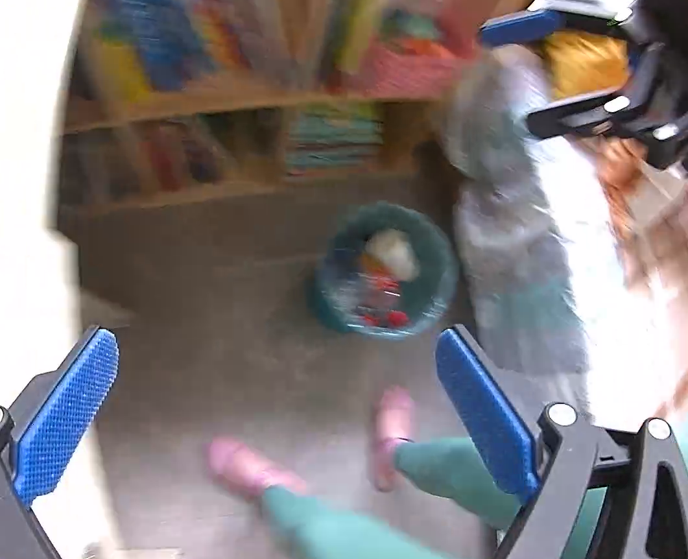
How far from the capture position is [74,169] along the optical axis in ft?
2.176

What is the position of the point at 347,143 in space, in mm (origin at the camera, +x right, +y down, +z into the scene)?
(12, -300, 853)

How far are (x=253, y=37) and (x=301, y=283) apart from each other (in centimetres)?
57.6

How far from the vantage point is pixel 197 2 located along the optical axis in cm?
39.9

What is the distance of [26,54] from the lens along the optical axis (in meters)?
0.136

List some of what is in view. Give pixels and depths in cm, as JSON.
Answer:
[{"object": "teal waste bin", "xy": [382, 270], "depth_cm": 78.2}, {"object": "wooden bookshelf", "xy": [248, 35], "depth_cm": 48.2}]

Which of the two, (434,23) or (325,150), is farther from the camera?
(325,150)

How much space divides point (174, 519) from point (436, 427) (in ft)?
2.147

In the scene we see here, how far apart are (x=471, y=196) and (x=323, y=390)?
535 millimetres

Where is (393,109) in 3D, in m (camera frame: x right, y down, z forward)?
(0.131, -0.407, 0.906)

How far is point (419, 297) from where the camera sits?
2.528ft

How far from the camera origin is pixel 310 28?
456mm

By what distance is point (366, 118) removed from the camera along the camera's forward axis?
2.574 feet

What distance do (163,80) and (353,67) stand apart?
30.5cm

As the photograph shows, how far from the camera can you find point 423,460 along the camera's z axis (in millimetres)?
626

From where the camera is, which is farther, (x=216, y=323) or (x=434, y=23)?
(x=216, y=323)

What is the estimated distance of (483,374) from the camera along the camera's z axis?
93mm
